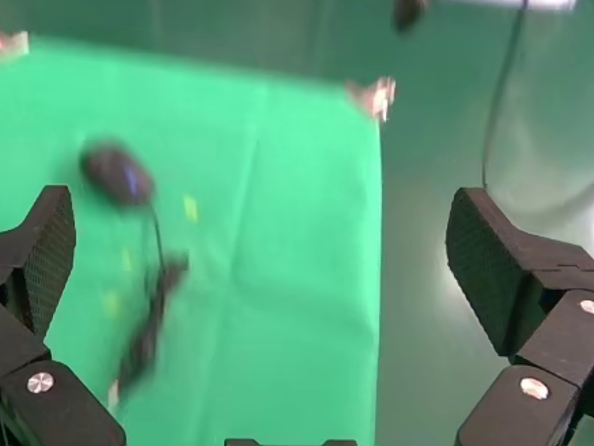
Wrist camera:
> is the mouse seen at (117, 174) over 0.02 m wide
Yes.
